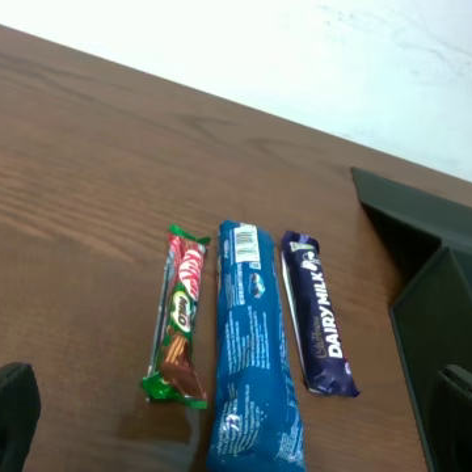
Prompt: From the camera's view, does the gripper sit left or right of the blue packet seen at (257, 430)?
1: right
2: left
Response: 2

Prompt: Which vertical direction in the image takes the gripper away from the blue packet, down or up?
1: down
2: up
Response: 2

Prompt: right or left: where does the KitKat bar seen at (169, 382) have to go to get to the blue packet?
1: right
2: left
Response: 1

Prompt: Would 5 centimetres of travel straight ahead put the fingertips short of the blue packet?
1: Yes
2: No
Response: 1

